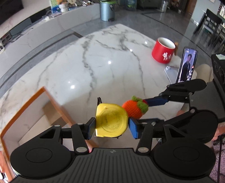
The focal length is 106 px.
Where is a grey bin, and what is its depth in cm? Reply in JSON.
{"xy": [106, 11], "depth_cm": 130.3}
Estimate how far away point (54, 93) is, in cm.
33.1
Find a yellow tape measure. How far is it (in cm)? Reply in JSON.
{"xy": [111, 121], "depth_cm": 14.1}
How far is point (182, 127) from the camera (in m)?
0.111
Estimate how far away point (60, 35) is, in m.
1.266
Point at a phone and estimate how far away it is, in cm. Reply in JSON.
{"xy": [187, 66], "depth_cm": 27.6}
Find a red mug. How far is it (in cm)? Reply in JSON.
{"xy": [163, 52], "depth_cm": 36.3}
